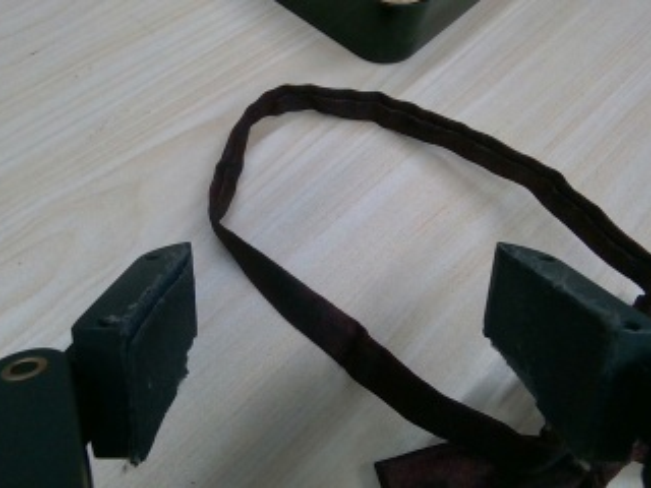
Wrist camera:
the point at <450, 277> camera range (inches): 6
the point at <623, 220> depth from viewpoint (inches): 7
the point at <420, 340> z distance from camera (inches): 6
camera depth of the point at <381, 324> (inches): 6
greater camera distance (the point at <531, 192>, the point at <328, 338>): point at <531, 192>
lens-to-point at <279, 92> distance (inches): 7
